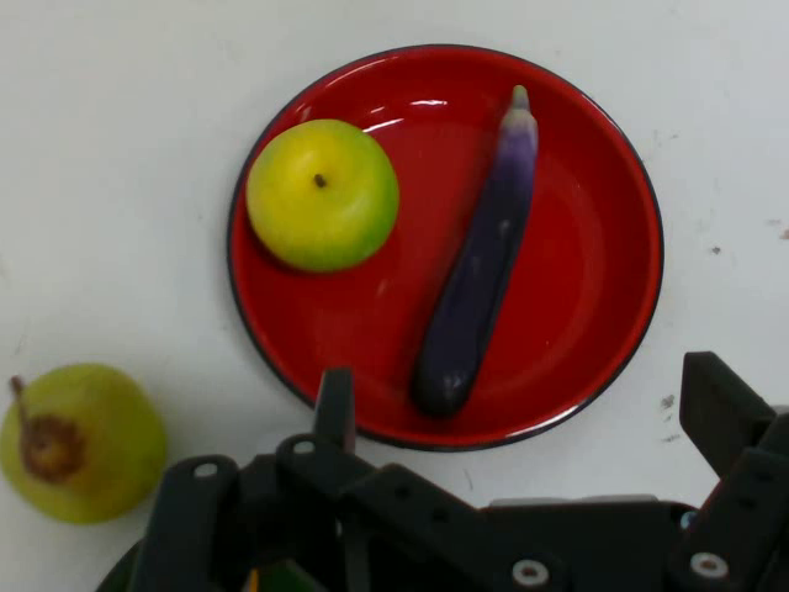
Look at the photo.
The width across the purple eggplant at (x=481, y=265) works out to 3 centimeters.
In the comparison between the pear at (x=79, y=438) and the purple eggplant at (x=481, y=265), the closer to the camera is the pear.
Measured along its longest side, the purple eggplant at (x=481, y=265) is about 18 centimeters.
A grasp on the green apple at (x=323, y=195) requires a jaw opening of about 8 centimeters.
